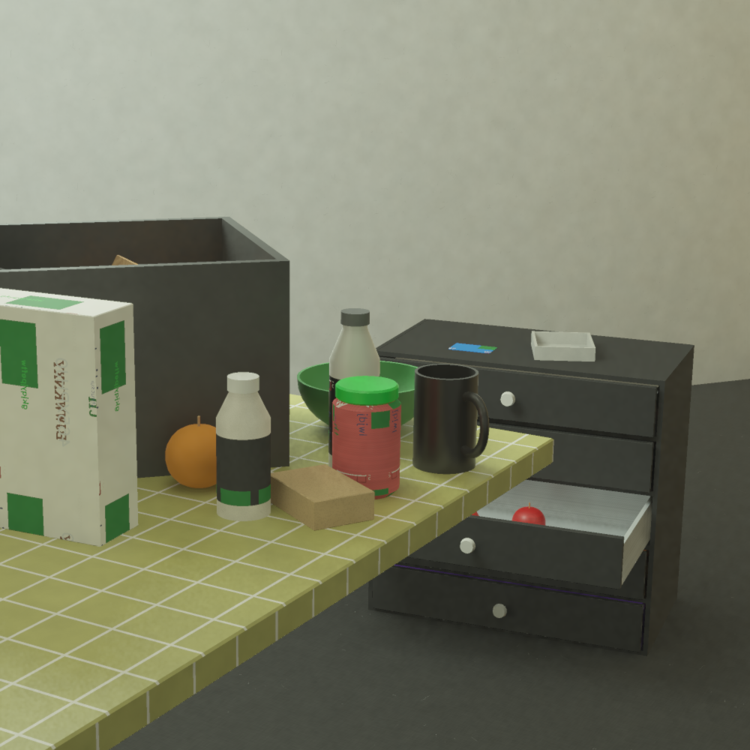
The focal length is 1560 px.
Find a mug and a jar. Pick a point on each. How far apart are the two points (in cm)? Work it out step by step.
Mug: at (448, 419), depth ~ 161.5 cm
Jar: at (367, 433), depth ~ 152.3 cm
Offset across the image ~ 8.3 cm
Depth offset = 161.5 - 152.3 = 9.2 cm
Distance = sqrt(offset across the image**2 + depth offset**2) = sqrt(8.3**2 + 9.2**2) = 12.4 cm
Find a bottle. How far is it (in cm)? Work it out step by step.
Position in the image: (243, 451)
Edges: (243, 372), (243, 520)
Span in pixels = 520 - 372 = 148 px
True span ~ 14.1 cm
Depth = focal length * true span / span in pixels = 1560 * 14.1 / 148 = 148.6 cm
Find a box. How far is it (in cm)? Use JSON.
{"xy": [322, 497], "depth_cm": 146.3}
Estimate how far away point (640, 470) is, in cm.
291.2
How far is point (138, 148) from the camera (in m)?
4.082
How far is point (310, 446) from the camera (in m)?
1.717
